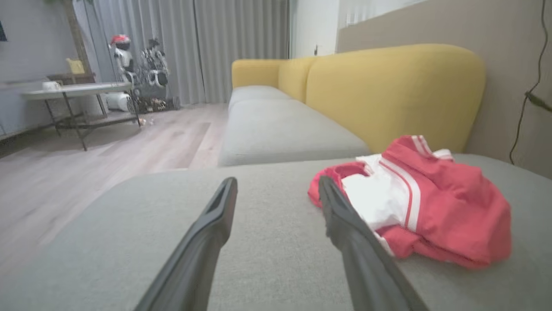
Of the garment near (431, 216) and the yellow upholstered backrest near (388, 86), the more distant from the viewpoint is the yellow upholstered backrest.
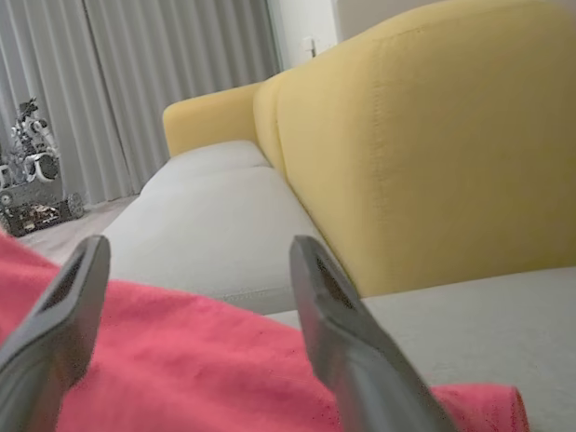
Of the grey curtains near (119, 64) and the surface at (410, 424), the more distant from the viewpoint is the grey curtains near (119, 64).
